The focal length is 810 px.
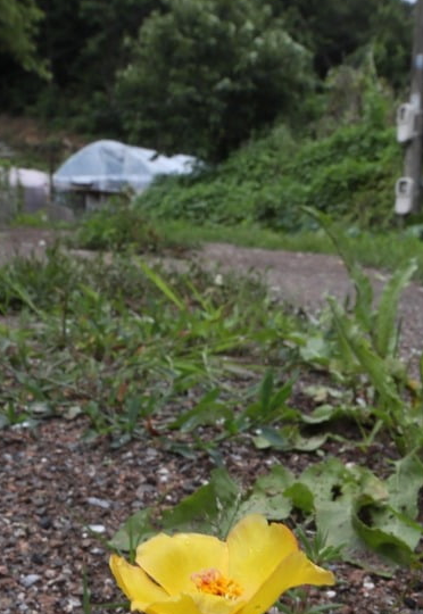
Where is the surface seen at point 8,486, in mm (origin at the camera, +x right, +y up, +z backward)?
(-303, -267, -1192)

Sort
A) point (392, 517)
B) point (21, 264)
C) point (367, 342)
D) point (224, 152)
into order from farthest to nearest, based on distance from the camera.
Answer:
1. point (224, 152)
2. point (21, 264)
3. point (367, 342)
4. point (392, 517)

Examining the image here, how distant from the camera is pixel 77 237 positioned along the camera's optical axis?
4845 mm

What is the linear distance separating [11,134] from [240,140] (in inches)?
644

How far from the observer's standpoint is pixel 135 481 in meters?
1.20

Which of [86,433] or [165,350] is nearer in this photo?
[86,433]

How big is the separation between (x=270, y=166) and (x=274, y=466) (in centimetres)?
997

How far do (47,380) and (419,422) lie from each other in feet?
2.21

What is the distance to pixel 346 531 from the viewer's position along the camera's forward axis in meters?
1.02

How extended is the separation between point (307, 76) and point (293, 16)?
40.1 ft

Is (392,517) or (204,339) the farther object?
(204,339)

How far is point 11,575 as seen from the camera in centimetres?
94

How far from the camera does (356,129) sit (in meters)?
9.62

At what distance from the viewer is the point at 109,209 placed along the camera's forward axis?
4.85m

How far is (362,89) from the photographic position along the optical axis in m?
12.2

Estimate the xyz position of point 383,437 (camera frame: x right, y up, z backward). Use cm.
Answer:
(30, -23, -141)

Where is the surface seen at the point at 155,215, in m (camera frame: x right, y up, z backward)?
(-0.70, 1.14, -10.24)

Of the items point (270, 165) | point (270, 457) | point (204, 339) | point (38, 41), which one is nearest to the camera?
point (270, 457)

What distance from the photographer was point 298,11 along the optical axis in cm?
2648

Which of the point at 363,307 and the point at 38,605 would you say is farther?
the point at 363,307

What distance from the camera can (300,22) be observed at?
26.3 metres

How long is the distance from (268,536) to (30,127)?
29.1 meters

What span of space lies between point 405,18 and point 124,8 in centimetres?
899
